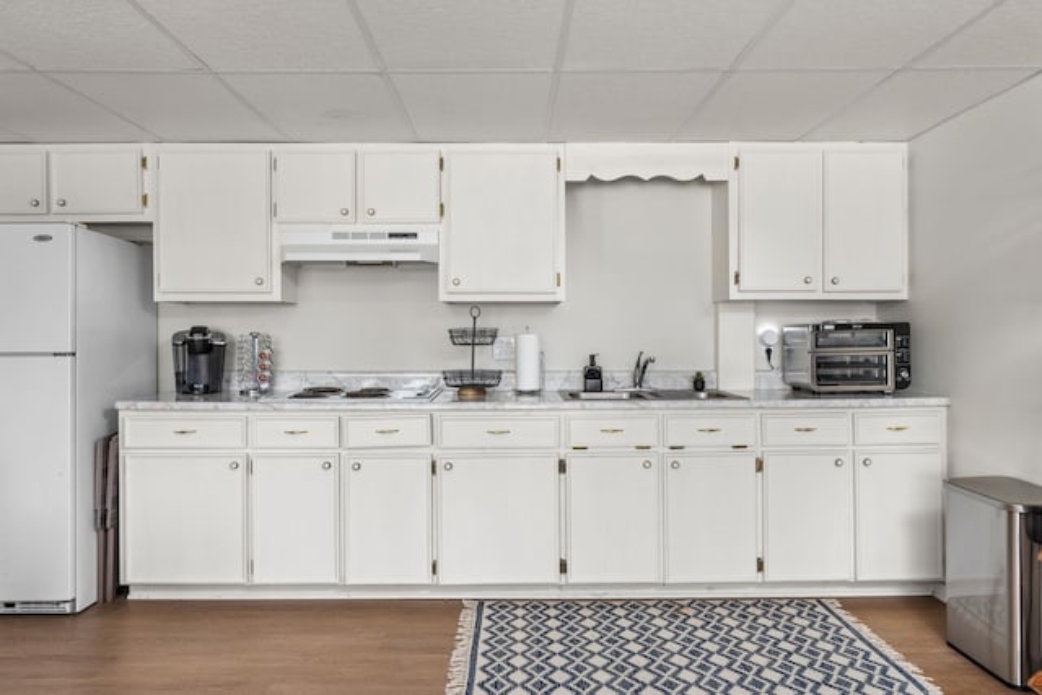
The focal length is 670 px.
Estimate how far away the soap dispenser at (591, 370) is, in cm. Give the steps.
Opposite edges: (593, 353), (593, 392)
True size ≈ 21.6 cm
Size in the image = 392 − 353 = 39 px
Depth = focal length × true size ÷ size in the image = 670 × 21.6 ÷ 39 = 371.1 cm
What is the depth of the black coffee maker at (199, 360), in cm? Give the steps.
Opposite edges: (199, 325), (199, 395)
True size ≈ 37.5 cm
Size in the image = 395 − 325 = 70 px
Depth = focal length × true size ÷ size in the image = 670 × 37.5 ÷ 70 = 358.9 cm
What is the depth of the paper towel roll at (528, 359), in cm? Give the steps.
Opposite edges: (528, 332), (528, 393)
True size ≈ 33.1 cm
Size in the image = 393 − 332 = 61 px
Depth = focal length × true size ÷ size in the image = 670 × 33.1 ÷ 61 = 363.6 cm
